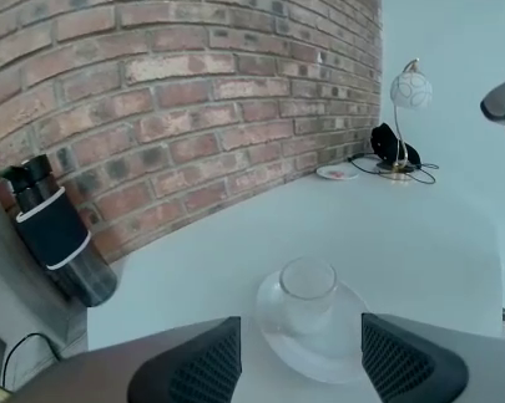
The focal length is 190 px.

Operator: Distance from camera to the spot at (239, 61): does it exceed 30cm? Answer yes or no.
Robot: yes
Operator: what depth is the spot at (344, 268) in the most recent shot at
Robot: about 26.1cm
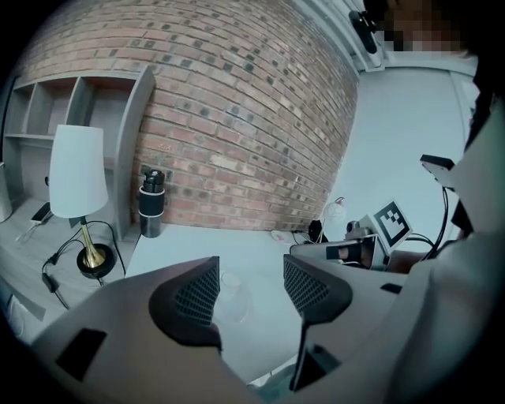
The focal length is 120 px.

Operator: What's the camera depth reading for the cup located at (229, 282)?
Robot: about 33.9cm
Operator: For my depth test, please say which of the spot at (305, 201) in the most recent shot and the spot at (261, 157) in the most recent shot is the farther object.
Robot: the spot at (305, 201) in the most recent shot
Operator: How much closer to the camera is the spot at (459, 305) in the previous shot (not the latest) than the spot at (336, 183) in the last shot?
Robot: 85.5cm
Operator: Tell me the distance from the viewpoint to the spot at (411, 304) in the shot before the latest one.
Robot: about 17.0cm
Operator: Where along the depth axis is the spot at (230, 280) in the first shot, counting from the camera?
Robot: about 28.9cm
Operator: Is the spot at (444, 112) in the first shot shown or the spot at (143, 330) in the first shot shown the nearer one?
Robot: the spot at (143, 330) in the first shot shown
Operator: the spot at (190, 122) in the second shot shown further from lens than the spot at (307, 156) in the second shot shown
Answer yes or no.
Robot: no
